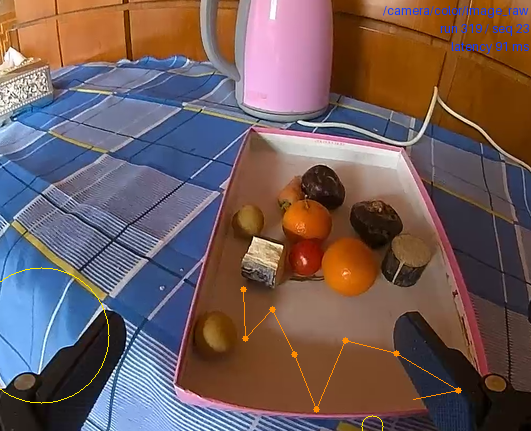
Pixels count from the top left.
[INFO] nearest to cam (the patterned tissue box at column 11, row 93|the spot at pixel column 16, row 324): spot at pixel column 16, row 324
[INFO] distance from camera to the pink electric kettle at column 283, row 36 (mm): 367
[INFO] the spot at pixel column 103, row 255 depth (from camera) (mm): 236
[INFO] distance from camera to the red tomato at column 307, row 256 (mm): 224
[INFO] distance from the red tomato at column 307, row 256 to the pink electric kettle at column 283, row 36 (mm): 295
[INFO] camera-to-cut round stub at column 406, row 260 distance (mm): 218
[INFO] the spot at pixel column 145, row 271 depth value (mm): 225
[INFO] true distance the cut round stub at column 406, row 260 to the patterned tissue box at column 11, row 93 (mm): 664
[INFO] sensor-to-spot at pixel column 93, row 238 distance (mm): 246
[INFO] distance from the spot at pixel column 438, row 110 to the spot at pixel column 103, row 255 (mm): 552
